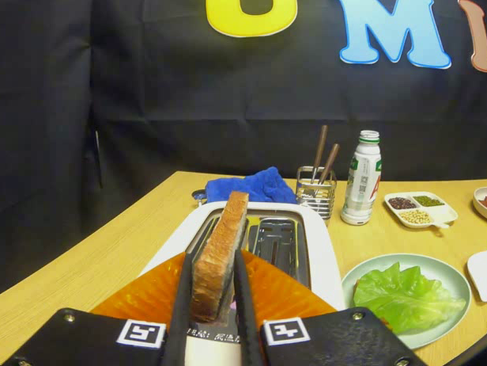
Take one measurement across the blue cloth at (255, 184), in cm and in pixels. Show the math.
True size ≈ 16.1 cm
Edge pixels: (207, 183), (287, 185)
Apparent size = √((287 - 207)² + (185 - 183)²) = 80 px
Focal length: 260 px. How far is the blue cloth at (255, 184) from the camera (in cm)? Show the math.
Depth = focal length · true size / apparent size = 260 · 16.1 / 80 = 52.3 cm
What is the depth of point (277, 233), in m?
0.185
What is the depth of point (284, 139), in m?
0.721
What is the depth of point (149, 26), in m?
0.739
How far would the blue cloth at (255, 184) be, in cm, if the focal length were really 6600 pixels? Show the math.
Depth = focal length · true size / apparent size = 6600 · 16.1 / 80 = 1328.3 cm
